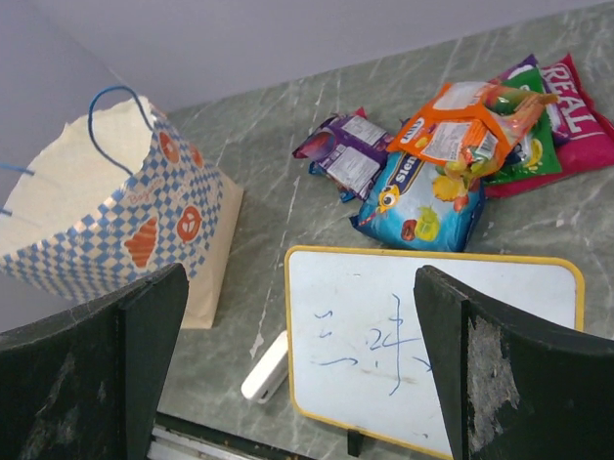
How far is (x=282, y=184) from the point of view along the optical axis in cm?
72.0

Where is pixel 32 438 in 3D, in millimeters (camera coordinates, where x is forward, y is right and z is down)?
(71, -50, 38)

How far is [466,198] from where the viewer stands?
1.494ft

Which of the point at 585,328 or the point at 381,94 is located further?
the point at 381,94

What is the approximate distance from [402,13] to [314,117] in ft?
0.797

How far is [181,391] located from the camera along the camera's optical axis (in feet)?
1.995

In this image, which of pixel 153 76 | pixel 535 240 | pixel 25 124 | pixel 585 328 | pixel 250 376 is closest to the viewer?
pixel 585 328

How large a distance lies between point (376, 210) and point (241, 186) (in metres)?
0.339

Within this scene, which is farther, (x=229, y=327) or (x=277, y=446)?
(x=229, y=327)

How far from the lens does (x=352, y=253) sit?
0.416 metres

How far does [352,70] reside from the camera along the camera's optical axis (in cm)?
77.7

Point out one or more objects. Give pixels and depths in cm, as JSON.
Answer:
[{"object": "snacks", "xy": [455, 165], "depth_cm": 44.7}, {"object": "bag", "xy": [123, 224], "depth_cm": 46.3}]

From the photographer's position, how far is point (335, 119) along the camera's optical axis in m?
0.636

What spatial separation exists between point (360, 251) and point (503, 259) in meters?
0.139

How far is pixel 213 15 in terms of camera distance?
75.7 cm

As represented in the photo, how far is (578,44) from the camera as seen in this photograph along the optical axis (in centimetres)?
56.1

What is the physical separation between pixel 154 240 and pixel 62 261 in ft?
0.360

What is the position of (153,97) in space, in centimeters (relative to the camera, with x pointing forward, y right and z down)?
(103.6, -41.5, -35.9)
